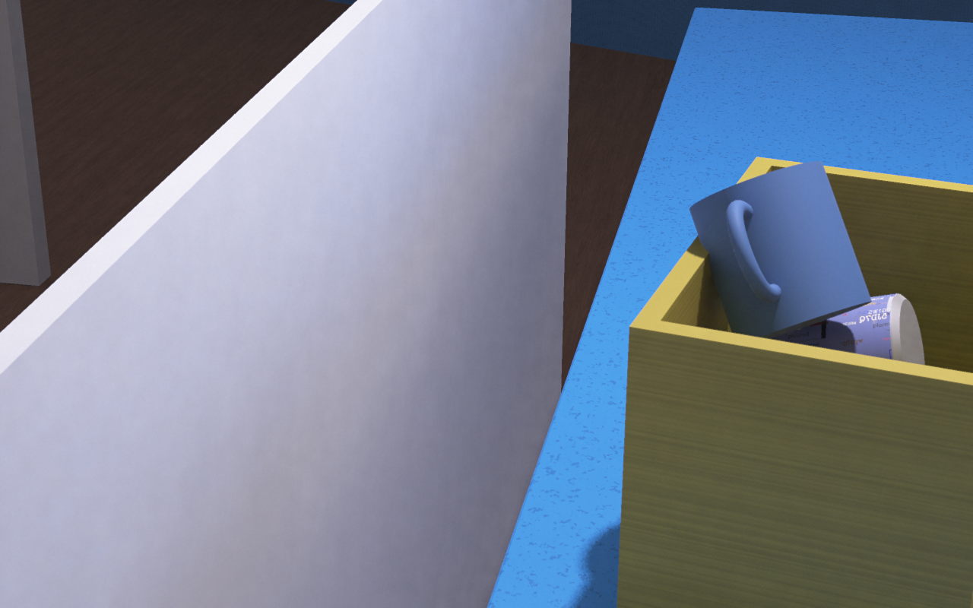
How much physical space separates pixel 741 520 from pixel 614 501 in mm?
237

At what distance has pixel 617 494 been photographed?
3.902 feet

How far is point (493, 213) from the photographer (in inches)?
78.00

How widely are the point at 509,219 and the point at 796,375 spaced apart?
3.967 feet

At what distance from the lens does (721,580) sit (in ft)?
3.18

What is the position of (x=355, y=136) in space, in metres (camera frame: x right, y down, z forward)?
(-0.105, -0.134, 1.343)

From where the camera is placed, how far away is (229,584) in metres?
1.13

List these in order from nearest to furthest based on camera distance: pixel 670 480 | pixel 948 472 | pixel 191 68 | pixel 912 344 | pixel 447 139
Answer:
pixel 948 472 < pixel 670 480 < pixel 912 344 < pixel 447 139 < pixel 191 68

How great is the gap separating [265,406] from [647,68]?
159.28 inches

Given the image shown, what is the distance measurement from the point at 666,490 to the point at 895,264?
30.0 cm

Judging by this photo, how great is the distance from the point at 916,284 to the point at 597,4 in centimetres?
418.2

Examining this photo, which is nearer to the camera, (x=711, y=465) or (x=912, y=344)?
(x=711, y=465)

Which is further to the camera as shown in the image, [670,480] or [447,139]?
[447,139]

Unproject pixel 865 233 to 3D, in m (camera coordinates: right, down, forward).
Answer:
(0.261, -0.048, 1.159)

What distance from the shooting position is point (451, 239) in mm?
1755

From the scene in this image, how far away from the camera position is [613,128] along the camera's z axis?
4575mm

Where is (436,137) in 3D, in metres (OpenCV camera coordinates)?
(-0.049, -0.163, 1.639)

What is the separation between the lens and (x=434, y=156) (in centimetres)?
163.7

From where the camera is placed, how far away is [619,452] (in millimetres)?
1243

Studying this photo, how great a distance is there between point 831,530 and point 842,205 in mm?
303

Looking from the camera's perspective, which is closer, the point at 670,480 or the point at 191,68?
the point at 670,480

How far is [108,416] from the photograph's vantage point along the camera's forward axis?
0.90m

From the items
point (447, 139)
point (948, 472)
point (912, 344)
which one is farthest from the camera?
point (447, 139)
